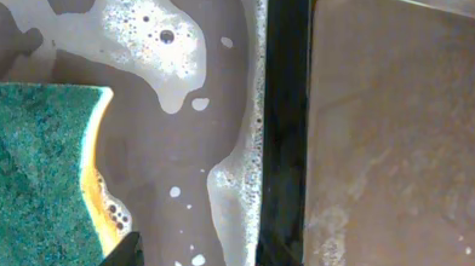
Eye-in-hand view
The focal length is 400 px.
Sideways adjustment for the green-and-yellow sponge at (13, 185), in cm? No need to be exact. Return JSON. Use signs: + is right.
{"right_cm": -7}
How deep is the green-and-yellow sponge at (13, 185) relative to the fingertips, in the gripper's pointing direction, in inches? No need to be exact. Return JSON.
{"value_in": 2}
